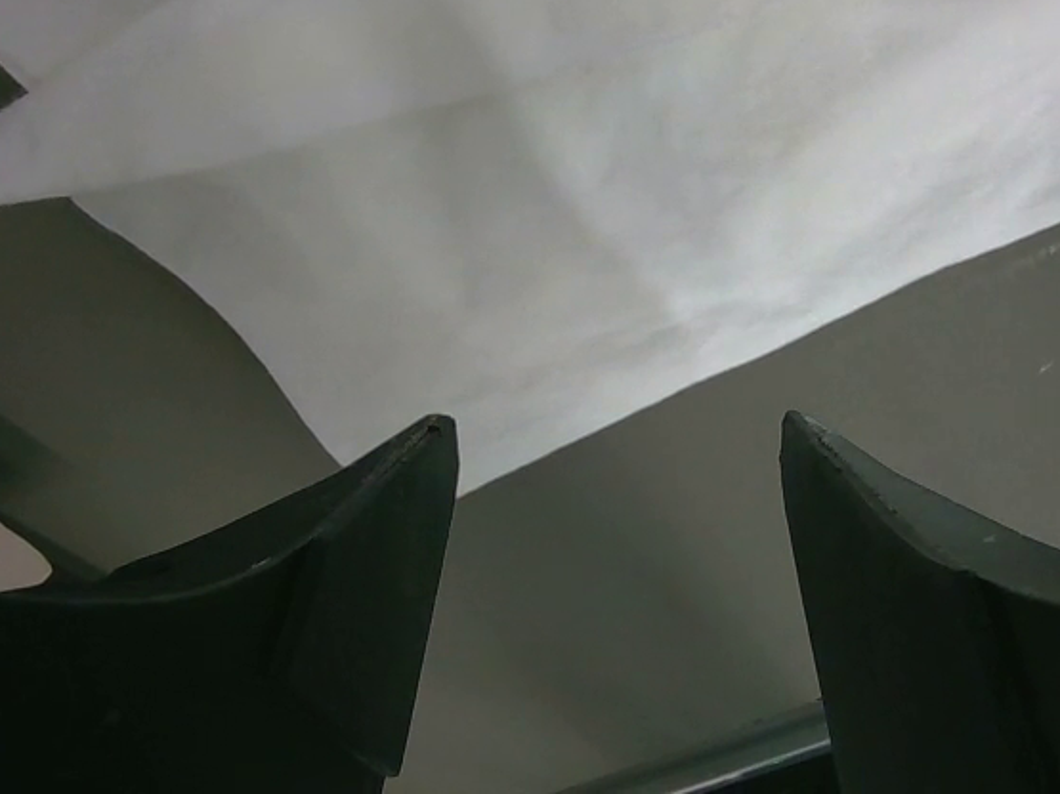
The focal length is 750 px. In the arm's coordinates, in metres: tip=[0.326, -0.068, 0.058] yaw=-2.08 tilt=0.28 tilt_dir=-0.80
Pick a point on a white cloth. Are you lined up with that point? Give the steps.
White cloth: pixel (514, 155)
Where the gripper would land: (604, 325)
Error right in the image ≈ -0.018 m
Error up in the image ≈ 0.044 m
Image right, in the arm's axes = (cos(yaw), sin(yaw)) = (cos(-2.08), sin(-2.08)) = (-0.487, -0.873)
Image up, in the arm's axes = (-sin(yaw), cos(yaw)) = (0.873, -0.487)
Move = error right × image right + error up × image up = -0.018 × (-0.487, -0.873) + 0.044 × (0.873, -0.487) = (0.047, -0.006) m
Target = tip + move = (0.326, -0.068) + (0.047, -0.006) = (0.373, -0.074) m
Distance to move = √(0.047² + (-0.006)²) = 0.047 m
Lined up (within 0.02 m)? 0.047 ≥ 0.02, so no
